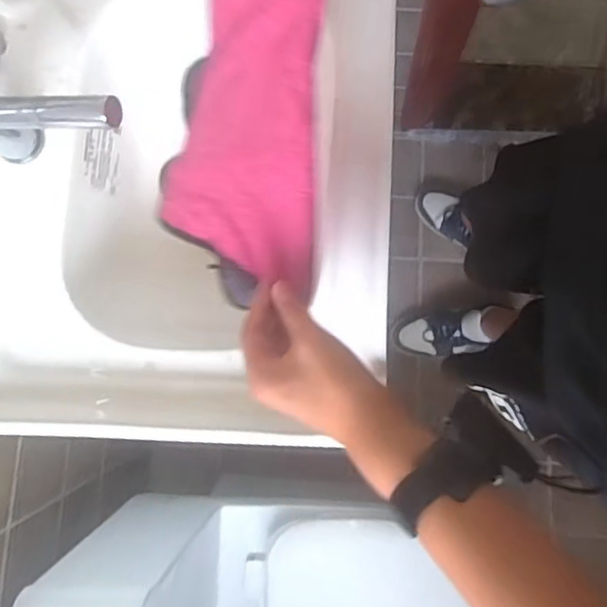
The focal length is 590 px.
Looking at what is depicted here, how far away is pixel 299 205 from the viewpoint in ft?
1.631

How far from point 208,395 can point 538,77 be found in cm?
118.8

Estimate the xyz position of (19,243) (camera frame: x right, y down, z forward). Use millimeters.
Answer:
(-307, -72, 668)

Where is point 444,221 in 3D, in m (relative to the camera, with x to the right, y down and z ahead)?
(0.336, -0.204, 1.366)

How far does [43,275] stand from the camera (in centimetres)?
67.1

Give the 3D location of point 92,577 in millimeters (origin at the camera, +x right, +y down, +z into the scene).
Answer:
(-251, 319, 794)

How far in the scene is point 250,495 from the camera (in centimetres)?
113.5

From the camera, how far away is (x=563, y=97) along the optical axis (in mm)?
1362

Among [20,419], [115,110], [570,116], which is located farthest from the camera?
[570,116]

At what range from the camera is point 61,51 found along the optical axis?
2.191 ft

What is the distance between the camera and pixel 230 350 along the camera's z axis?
0.647 metres

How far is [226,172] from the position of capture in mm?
543

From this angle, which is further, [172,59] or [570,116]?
[570,116]

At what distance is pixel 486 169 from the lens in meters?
1.421

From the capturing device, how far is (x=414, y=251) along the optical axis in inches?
56.52

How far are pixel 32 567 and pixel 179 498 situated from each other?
228 mm

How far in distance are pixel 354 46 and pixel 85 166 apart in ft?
1.168

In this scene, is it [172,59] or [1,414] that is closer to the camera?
[1,414]

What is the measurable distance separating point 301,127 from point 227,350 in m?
0.267

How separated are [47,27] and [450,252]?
1.014m

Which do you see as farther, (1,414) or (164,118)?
(164,118)

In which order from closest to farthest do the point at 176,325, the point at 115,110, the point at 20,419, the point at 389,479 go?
the point at 389,479 < the point at 115,110 < the point at 20,419 < the point at 176,325

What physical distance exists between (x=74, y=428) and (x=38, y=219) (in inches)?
9.25
